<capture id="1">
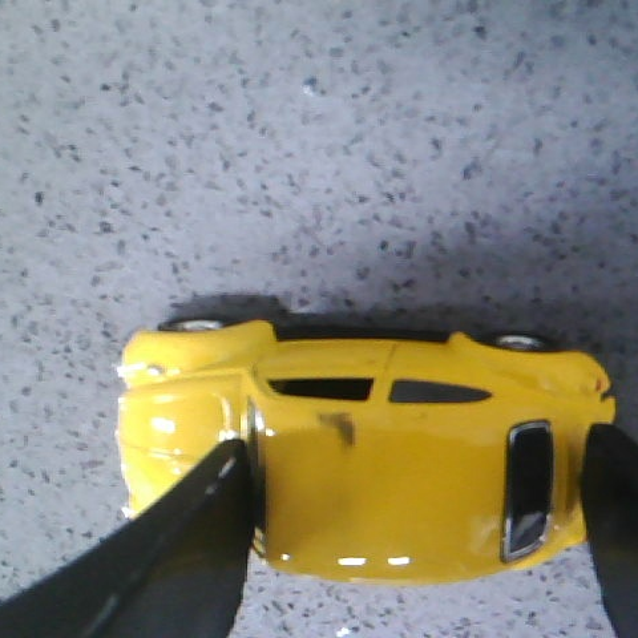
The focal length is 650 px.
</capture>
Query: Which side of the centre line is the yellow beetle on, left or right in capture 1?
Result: Right
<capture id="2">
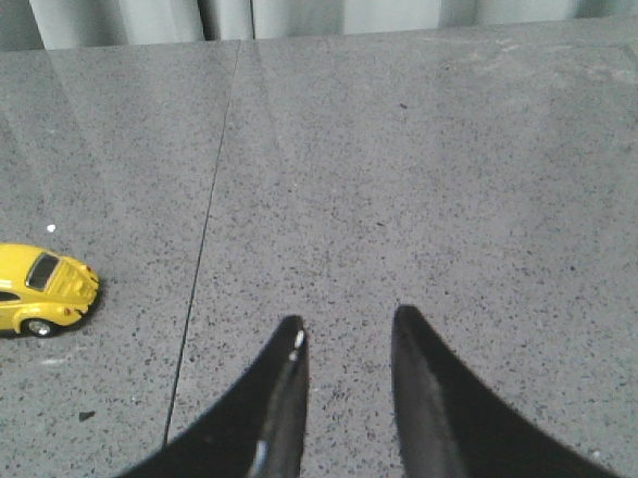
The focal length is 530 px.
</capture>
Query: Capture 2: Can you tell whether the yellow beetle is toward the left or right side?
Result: Left
